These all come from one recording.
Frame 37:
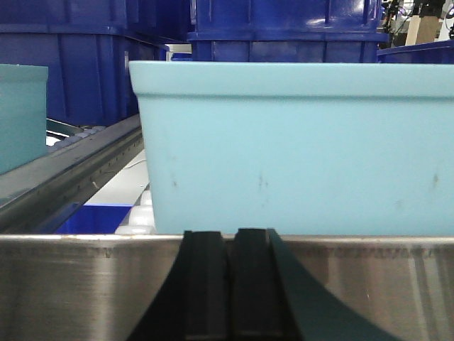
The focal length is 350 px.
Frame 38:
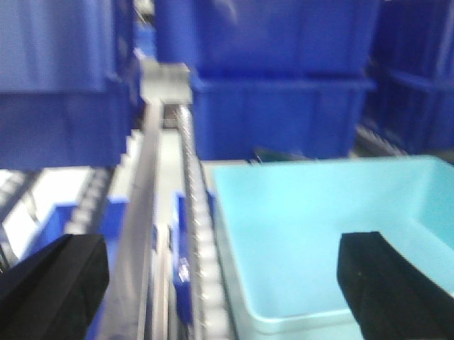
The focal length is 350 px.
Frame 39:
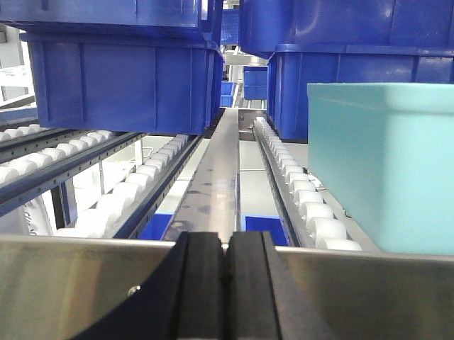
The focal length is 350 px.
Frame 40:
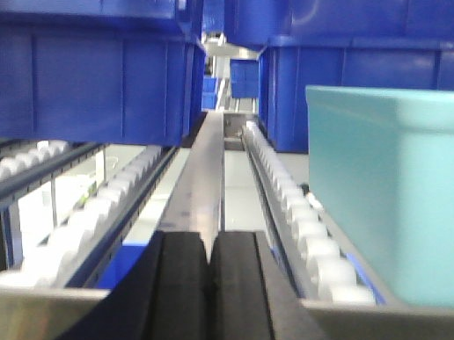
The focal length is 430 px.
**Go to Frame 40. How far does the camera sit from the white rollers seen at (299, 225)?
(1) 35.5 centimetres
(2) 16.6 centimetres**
1

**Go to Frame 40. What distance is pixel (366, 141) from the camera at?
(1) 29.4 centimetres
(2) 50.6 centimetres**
1

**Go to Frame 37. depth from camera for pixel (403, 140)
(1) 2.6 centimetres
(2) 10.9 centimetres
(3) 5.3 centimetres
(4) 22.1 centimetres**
4

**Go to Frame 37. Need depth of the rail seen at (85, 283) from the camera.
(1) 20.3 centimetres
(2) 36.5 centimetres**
1

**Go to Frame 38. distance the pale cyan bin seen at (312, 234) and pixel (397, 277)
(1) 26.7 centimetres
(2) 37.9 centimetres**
2

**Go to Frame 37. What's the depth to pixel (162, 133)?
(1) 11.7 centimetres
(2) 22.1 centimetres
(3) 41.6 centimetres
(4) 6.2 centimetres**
2

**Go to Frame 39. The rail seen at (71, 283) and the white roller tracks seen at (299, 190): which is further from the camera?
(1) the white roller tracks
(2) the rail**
1

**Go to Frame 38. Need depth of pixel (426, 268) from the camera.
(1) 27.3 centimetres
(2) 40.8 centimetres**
2

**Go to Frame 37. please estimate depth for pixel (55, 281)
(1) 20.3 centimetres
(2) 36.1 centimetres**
1

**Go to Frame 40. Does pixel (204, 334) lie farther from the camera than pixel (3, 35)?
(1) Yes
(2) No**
2

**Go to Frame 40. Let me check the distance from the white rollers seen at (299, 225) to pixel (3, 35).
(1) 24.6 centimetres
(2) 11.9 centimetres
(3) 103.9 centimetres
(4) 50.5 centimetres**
4

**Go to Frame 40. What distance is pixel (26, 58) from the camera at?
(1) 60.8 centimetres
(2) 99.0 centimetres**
1

